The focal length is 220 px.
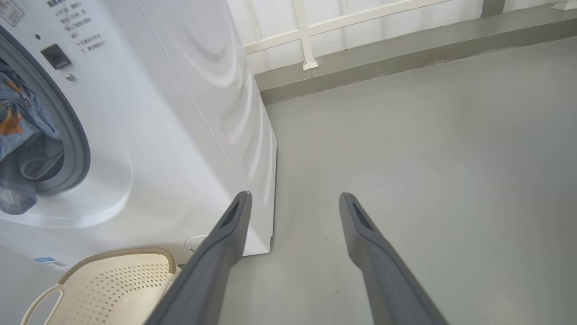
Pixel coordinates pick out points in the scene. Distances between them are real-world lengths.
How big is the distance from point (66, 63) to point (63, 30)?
4.9 centimetres

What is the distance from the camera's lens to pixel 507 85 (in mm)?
662

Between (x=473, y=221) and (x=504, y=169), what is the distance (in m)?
0.163

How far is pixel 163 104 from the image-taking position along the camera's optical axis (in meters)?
0.235

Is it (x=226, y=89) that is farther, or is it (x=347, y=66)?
(x=347, y=66)

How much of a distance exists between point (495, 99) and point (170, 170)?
862 mm

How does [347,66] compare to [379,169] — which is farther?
[347,66]

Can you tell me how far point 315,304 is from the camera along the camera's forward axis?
373 mm

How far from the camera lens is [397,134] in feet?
2.076

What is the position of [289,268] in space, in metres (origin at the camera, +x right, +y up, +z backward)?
(-0.001, -0.208, -0.432)

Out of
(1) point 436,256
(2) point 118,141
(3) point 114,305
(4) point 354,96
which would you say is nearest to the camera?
(2) point 118,141

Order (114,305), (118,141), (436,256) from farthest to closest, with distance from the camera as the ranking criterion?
1. (114,305)
2. (436,256)
3. (118,141)

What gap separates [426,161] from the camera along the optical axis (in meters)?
0.534

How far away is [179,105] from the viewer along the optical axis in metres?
0.255

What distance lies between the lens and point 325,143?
0.699 meters

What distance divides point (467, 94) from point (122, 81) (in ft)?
2.901

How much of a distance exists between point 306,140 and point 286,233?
341 mm

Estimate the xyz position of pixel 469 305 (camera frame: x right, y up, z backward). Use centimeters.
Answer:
(26.5, -21.1, -31.3)

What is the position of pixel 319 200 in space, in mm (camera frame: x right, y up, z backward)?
(72, -92, -536)

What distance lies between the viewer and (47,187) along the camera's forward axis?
34.3 centimetres

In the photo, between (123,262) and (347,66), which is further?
(347,66)

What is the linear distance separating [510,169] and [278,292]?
542 millimetres

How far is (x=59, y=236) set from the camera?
407 millimetres
